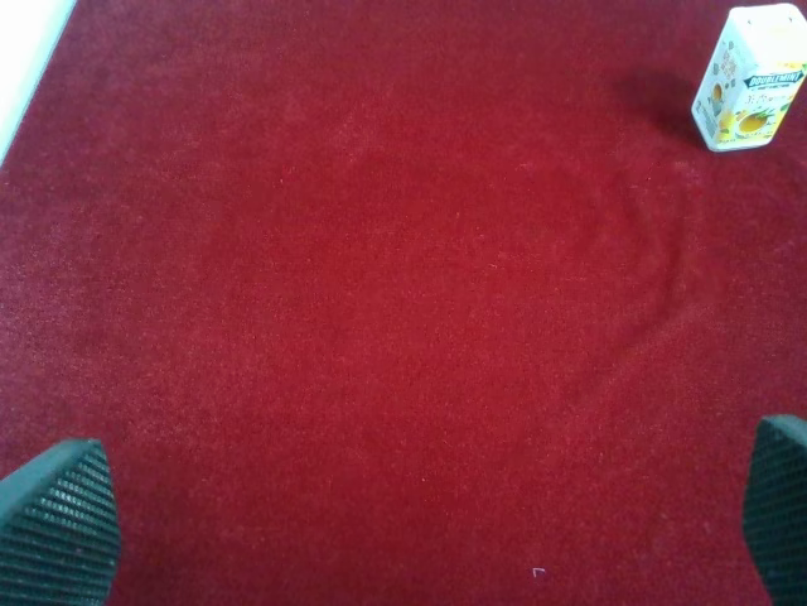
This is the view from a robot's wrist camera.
I need to move sideways to line up with the small carton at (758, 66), and the move is 19.7 centimeters to the right.
The estimated depth of the small carton from the camera is 43.4 centimeters.
Measured in the wrist cam image, the small carton's vertical distance from the end effector's aim line is 2.2 centimeters up.
